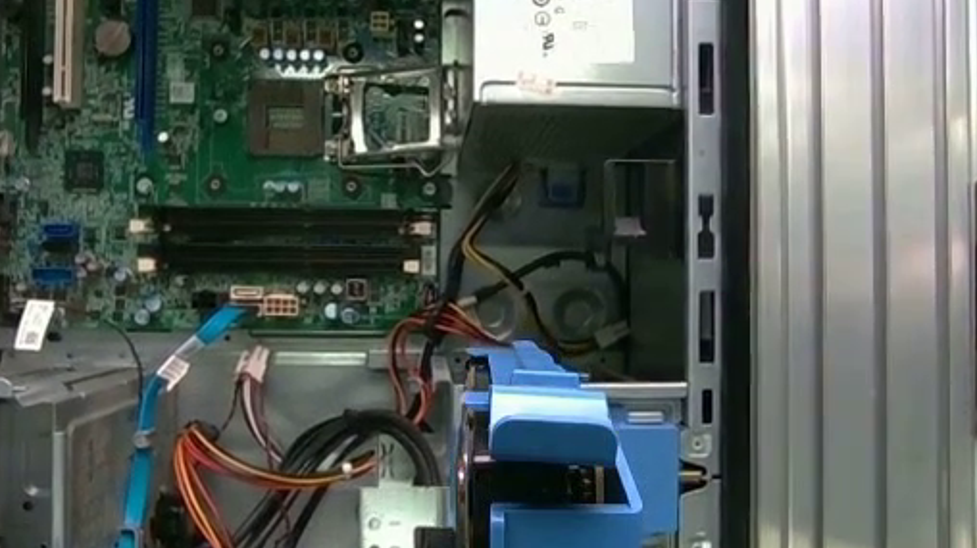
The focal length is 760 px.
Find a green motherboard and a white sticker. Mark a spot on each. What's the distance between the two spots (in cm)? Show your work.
Green motherboard: pixel (181, 179), depth ≈ 42.2 cm
White sticker: pixel (31, 333), depth ≈ 35.6 cm
Offset in the image plane ≈ 9.3 cm
Depth offset = 42.2 - 35.6 = 6.6 cm
Total distance = sqrt(offset in the image plane^2 + depth offset^2) = sqrt(9.3^2 + 6.6^2) = 11.4 cm
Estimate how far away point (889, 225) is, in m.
0.463
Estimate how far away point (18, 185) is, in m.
0.415
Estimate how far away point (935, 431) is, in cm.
46.0
